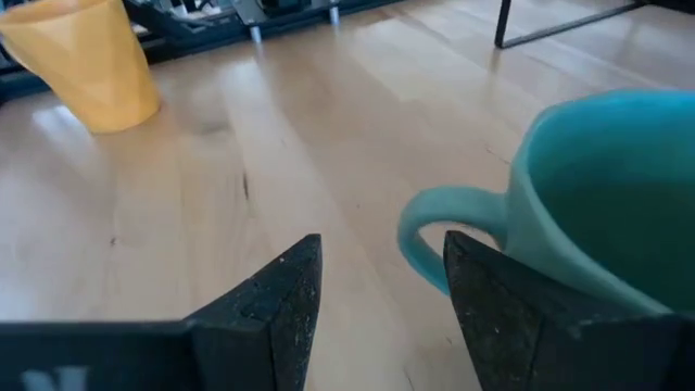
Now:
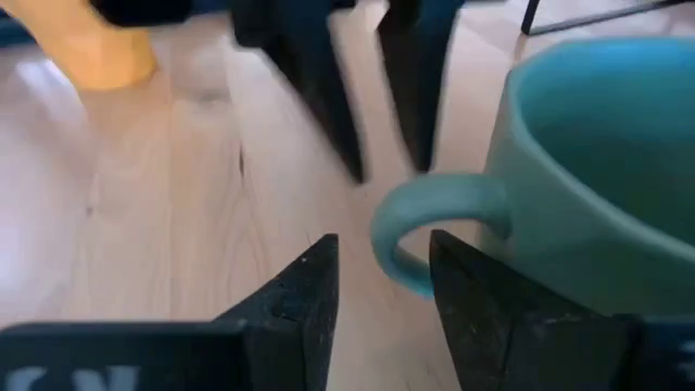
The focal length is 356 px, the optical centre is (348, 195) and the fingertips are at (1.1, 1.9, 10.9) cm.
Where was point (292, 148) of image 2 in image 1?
[291, 169]
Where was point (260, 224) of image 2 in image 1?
[266, 239]
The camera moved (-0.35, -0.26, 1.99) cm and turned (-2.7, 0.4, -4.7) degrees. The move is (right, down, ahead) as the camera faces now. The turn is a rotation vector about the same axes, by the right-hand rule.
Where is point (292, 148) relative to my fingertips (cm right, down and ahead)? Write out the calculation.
Match in image 1: (291, 169)
Lens distortion: small
Without the rotation = (291, 169) rotated by (2.7, -0.4, 4.7) degrees = (291, 147)
Shift in x = 291 - 292 = -1 px, too small to triangulate
Estimated depth: about 23.1 cm
Right of the camera = (x - centre x) * depth / focal length = (292 - 348) * 23.1 / 356 = -3.6 cm
Down from the camera = (y - centre y) * depth / focal length = (148 - 195) * 23.1 / 356 = -3.0 cm
From the fingertips = (right, down, depth) - fingertips = (-3.6, -3.0, 23.1) - (1.1, 1.9, 10.9) = (-4.7, -4.9, 12.2) cm
Would the fingertips close on that exact spot? no
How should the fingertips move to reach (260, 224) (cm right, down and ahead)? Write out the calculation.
Match in image 1: (266, 239)
Lens distortion: small
Without the rotation = (266, 239) rotated by (2.7, -0.4, 4.7) degrees = (261, 215)
Shift in y = 215 - 224 = -9 px, too small to triangulate
Estimated depth: about 18.7 cm
Right of the camera = (x - centre x) * depth / focal length = (260 - 348) * 18.7 / 356 = -4.6 cm
Down from the camera = (y - centre y) * depth / focal length = (224 - 195) * 18.7 / 356 = 1.5 cm
From the fingertips = (right, down, depth) - fingertips = (-4.6, 1.5, 18.7) - (1.1, 1.9, 10.9) = (-5.7, -0.4, 7.8) cm
Would the fingertips close on that exact spot? no
